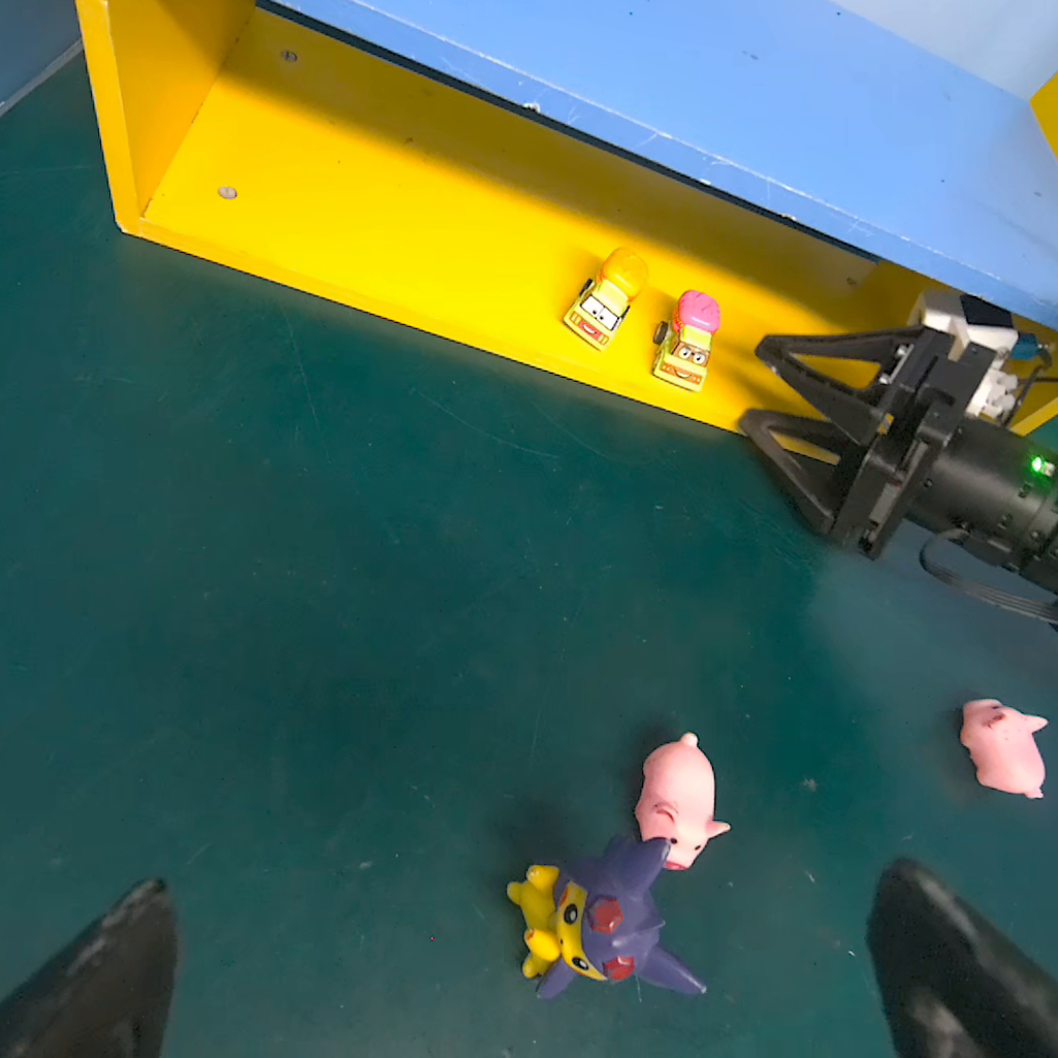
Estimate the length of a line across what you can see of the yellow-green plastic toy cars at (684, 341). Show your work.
Actual size ≈ 5.0 cm
Edges: (674, 383), (697, 291)
Size in pixels = √((697 − 674)² + (383 − 291)²) = 95 px
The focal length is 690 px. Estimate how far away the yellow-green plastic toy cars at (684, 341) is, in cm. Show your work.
Distance = focal length × actual size / size in pixels = 690 × 5.0 / 95 = 36.3 cm
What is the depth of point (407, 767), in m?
0.27
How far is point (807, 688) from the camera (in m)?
0.35
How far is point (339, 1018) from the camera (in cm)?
23.2
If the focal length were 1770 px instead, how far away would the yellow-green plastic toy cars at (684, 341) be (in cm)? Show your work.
Distance = focal length × actual size / size in pixels = 1770 × 5.0 / 95 = 93.2 cm
